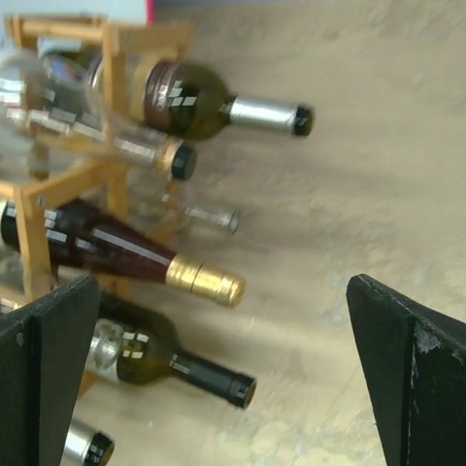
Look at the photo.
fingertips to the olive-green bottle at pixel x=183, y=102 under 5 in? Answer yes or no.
no
